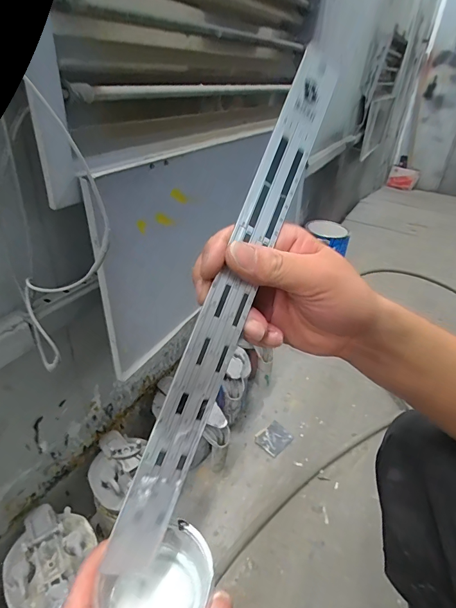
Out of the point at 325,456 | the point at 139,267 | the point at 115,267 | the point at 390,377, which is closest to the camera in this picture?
the point at 390,377

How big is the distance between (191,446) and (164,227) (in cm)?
30.7

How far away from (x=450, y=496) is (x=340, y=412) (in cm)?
49.2

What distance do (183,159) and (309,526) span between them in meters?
0.630

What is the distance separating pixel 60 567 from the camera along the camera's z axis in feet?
1.455

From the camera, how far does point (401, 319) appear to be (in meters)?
0.266

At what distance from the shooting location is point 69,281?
1.340ft

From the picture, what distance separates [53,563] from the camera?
442 mm

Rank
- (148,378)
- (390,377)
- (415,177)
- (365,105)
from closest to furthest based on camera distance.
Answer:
(390,377) → (148,378) → (365,105) → (415,177)

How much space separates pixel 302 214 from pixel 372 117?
0.449 m

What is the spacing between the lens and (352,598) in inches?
22.09

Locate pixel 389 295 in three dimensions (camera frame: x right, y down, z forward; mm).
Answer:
(582, -31, 1328)

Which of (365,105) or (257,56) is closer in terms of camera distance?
(257,56)

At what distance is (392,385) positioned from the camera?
29.4cm

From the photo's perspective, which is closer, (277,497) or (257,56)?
(257,56)

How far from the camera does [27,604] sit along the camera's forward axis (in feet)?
1.394

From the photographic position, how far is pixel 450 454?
357 mm

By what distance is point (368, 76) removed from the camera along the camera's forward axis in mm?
1067

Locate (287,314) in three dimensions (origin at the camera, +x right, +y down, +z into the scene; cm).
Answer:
(4.3, 0.8, 26.5)

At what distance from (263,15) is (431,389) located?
0.520 m

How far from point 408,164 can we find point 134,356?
87.98 inches

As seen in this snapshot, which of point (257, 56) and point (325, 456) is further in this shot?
point (325, 456)

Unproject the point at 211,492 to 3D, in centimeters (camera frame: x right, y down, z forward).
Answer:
(-3.0, 35.0, 68.4)
